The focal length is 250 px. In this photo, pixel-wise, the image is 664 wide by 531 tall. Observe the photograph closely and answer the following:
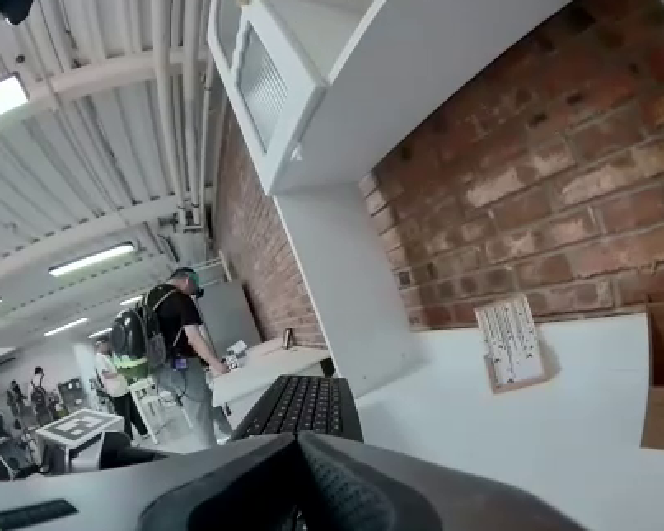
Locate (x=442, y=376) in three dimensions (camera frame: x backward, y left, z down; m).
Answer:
(-0.492, -0.247, 0.233)

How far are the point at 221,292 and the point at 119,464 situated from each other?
252.9cm

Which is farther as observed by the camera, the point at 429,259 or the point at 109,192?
the point at 109,192

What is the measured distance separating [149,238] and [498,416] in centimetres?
435.3

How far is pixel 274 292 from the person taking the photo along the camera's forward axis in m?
1.849

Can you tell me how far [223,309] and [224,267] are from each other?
3.079ft

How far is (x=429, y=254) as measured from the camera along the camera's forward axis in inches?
25.14

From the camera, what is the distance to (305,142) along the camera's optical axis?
0.429 m

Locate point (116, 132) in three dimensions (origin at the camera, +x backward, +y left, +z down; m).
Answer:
(-1.643, 1.817, -1.267)

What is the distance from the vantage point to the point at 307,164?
502 millimetres

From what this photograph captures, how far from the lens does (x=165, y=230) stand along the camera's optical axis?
3332 millimetres

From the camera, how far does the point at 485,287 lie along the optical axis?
1.721ft

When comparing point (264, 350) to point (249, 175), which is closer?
point (249, 175)

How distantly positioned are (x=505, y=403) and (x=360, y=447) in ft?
1.260

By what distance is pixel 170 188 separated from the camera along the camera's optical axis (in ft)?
9.044

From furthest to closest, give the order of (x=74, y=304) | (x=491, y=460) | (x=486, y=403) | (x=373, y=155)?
1. (x=74, y=304)
2. (x=373, y=155)
3. (x=486, y=403)
4. (x=491, y=460)

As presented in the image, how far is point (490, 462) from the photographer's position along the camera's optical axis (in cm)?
22.2
